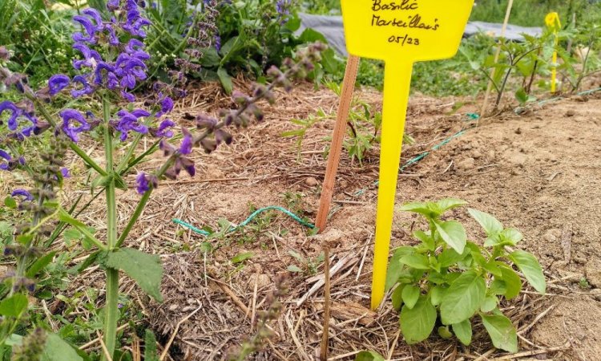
Range to the spot at pixel x=219, y=264 (mm)? No need to be exact. Answer in JSON.

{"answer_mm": 745}

The green stem at pixel x=110, y=237 vs the wooden stake at pixel x=337, y=141: is the first one nearer the camera? Answer in JSON.

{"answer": true}

When you look at this picture and think about how far things are from the camera, which would you say is nearer, the green plant clump at pixel x=458, y=277 or the spot at pixel x=258, y=242? Answer in JSON.

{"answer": "green plant clump at pixel x=458, y=277"}

How far from the green plant clump at pixel x=458, y=277 is the green stem at pixel x=110, y=237 (mm)? No need to be exact. Answer in JSON.

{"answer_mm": 291}

